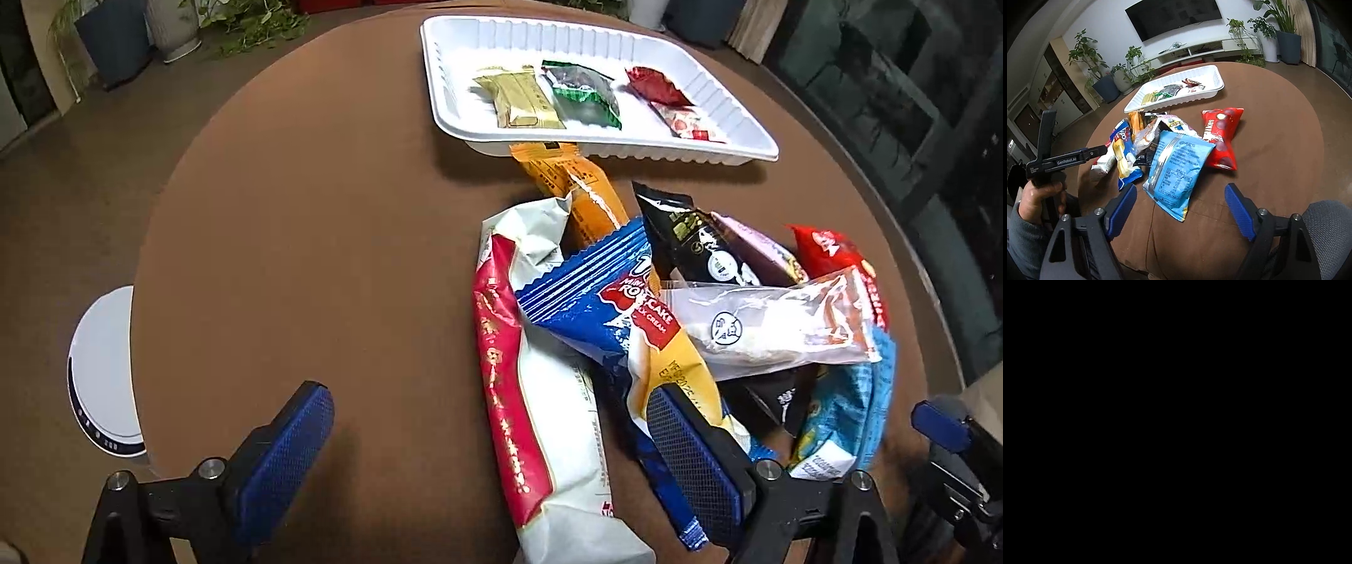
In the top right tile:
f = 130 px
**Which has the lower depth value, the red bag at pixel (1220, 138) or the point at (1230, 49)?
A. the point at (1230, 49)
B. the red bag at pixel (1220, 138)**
B.

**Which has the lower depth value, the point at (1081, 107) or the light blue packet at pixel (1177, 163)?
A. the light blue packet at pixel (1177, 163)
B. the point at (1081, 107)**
A.

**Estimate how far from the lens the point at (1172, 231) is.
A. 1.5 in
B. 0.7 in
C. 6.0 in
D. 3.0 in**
C.

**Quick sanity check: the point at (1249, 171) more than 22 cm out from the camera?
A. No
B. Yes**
A.

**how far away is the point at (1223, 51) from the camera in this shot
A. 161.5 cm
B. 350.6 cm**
A.

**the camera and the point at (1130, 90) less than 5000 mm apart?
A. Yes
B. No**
A.

